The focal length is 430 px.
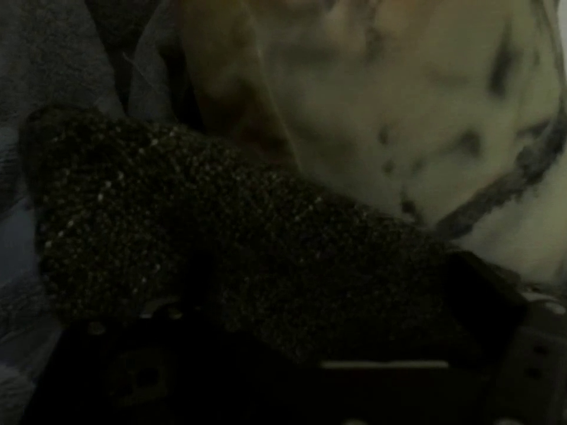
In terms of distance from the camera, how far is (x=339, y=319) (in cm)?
16.0

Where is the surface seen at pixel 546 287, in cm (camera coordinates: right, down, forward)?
(11.7, 3.4, 20.4)

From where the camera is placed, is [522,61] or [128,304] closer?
[128,304]

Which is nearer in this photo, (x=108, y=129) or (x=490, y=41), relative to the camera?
(x=108, y=129)

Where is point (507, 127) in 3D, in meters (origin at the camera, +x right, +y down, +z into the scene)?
(0.088, -0.034, 0.179)

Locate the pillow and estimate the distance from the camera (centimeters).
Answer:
(403, 117), 16.0 centimeters

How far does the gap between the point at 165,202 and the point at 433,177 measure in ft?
0.33

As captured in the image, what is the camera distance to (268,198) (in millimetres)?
140

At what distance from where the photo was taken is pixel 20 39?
0.19 m

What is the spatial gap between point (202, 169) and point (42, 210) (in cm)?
4.9

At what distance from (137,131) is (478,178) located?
13.0 centimetres

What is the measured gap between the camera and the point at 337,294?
0.511 ft

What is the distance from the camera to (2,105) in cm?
19.3

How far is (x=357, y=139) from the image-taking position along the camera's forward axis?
6.27 inches

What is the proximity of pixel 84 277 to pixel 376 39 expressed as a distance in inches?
4.88

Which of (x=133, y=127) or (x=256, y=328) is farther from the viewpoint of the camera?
(x=256, y=328)

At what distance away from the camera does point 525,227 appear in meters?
0.19

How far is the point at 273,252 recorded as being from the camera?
14.6 cm
